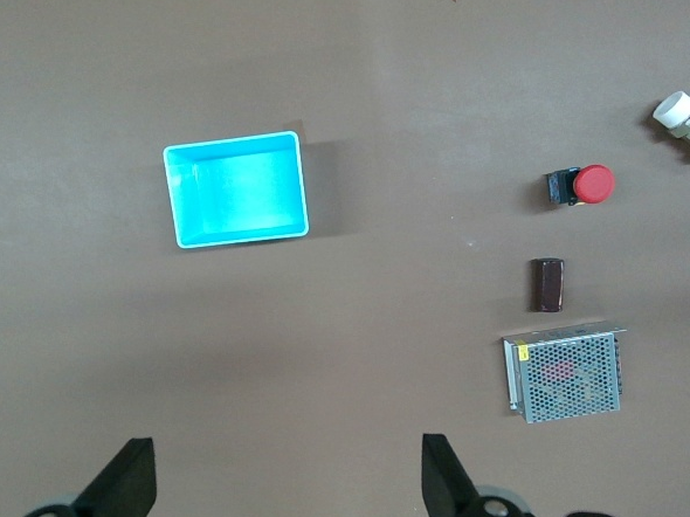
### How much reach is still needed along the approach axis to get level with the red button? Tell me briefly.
Approx. 303mm.

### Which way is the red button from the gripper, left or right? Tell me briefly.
Right, as far as I can tell.

